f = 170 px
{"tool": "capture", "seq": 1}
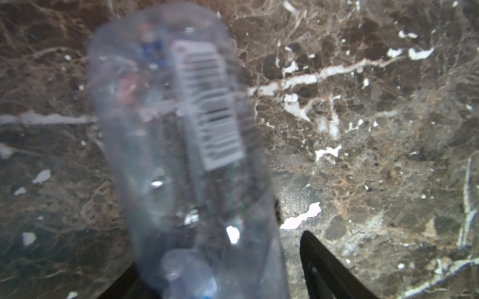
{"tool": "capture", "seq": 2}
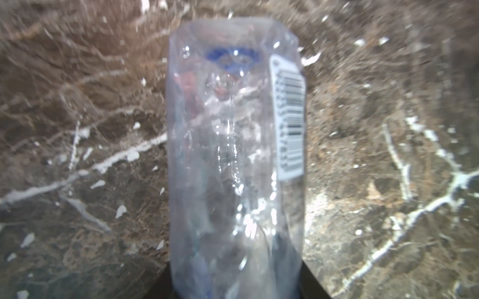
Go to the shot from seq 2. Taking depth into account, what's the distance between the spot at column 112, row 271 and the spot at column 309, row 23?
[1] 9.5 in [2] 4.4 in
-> 1
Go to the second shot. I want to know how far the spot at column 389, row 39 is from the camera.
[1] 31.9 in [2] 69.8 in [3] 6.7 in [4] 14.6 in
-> 3
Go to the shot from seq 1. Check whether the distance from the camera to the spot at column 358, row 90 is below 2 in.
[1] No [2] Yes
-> 1
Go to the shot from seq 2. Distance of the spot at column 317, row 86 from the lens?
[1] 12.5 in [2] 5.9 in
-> 2
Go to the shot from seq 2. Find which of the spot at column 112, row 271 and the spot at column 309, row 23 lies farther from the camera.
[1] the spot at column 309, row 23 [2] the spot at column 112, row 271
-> 1
